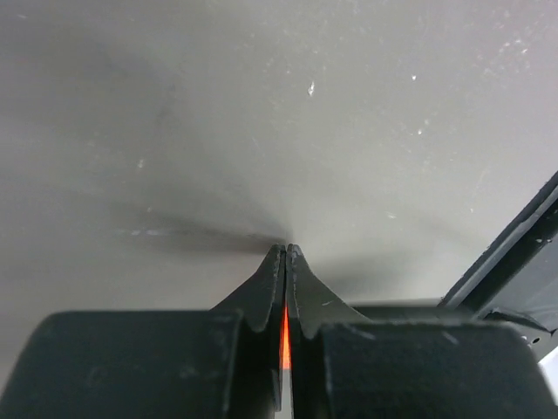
> camera to point <531, 105> distance pls
(A) 14.7cm
(B) 9.5cm
(A)
> Tell me how far into the scene point <129, 47> sits, measured from the camera.
(A) 5.1cm
(B) 9.7cm
(C) 2.7cm
(B)
> How far apart, point to point, are point <318, 55> and point <136, 130>?
(A) 3.0cm
(B) 6.4cm
(C) 13.8cm
(D) 29.8cm
(B)
> Let me know whether point <136, 130> is farther from the camera than 5.2cm.
(A) Yes
(B) No
(A)
> Let me know the depth of point <325, 45>.
(A) 24.1cm
(B) 11.1cm
(B)
> If I'm looking through this camera, how far away is point <206, 108>?
(A) 5.6cm
(B) 2.9cm
(C) 11.1cm
(C)
